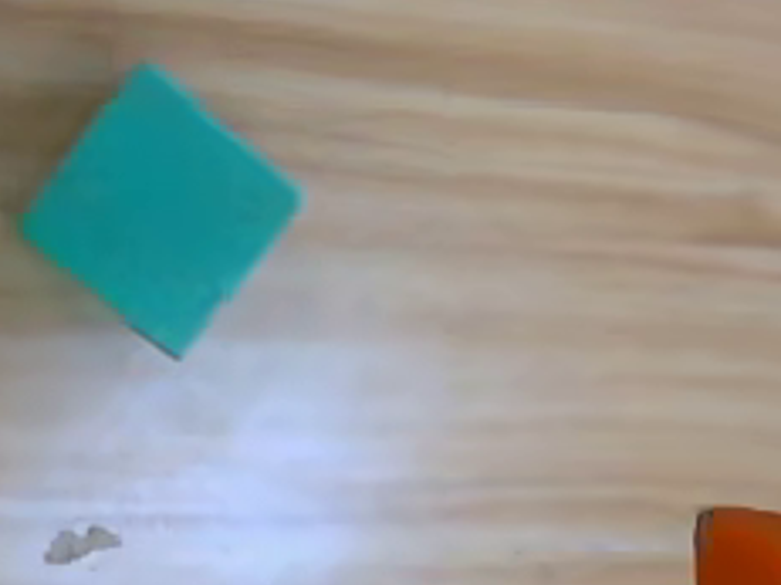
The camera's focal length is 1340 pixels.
Would the green cube go between two walls 7 centimetres apart?
Answer:
Yes.
How far does the camera sit from the green cube, in centimetres? A rough figure will do. Answer in a sentence.
Answer:
The green cube sits about 25 centimetres away.
